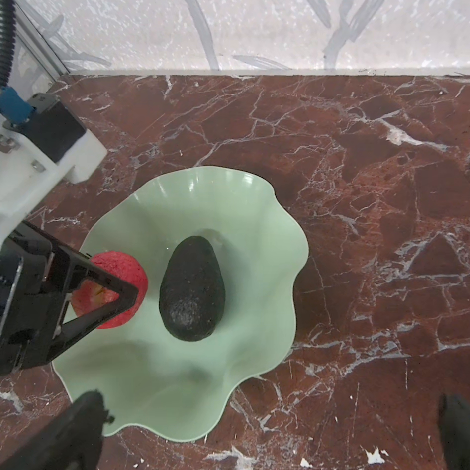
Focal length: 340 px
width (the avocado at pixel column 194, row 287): 0.06 meters
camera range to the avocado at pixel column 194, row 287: 0.28 meters
